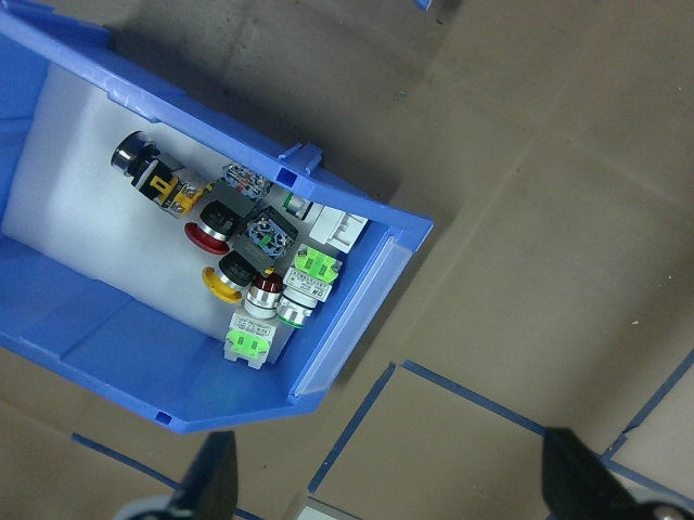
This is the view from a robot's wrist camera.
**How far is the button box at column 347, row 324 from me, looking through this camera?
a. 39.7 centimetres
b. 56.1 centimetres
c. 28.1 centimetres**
a.

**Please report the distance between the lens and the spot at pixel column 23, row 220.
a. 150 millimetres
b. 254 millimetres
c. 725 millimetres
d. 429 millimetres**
d.

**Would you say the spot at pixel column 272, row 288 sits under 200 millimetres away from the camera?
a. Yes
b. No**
b.

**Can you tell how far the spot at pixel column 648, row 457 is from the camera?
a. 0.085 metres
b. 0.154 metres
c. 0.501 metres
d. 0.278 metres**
c.

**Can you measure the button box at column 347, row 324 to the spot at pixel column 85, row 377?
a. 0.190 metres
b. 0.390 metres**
a.

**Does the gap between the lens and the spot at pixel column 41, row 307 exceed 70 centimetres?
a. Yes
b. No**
b.

